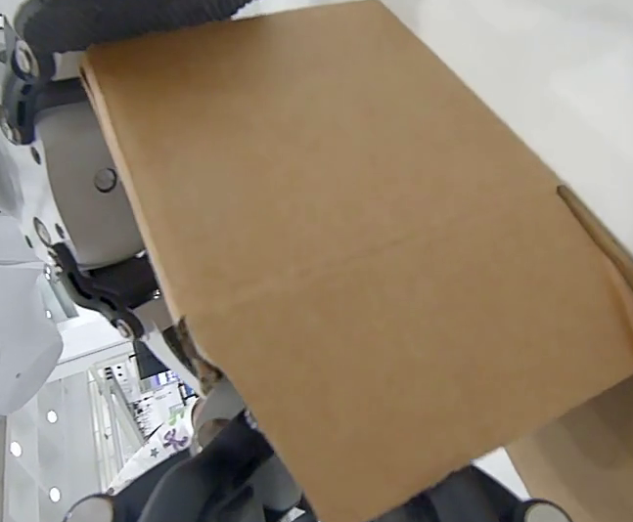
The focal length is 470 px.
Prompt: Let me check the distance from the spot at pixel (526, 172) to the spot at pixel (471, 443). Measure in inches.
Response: about 2.3 inches

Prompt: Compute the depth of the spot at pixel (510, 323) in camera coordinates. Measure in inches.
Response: about 3.2 inches

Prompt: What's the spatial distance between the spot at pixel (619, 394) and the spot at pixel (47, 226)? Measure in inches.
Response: about 6.8 inches

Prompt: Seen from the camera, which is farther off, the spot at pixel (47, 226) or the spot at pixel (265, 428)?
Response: the spot at pixel (47, 226)

